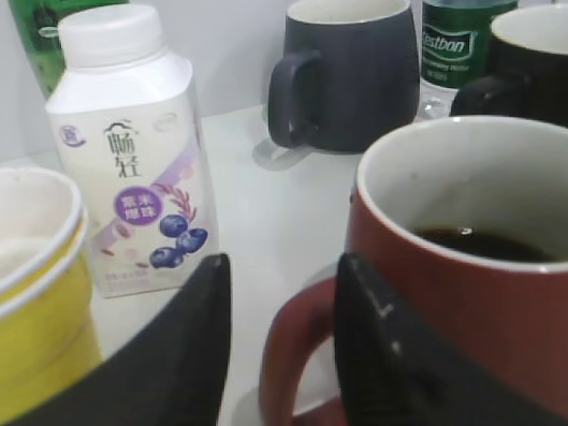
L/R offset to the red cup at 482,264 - 3.8 cm to the right
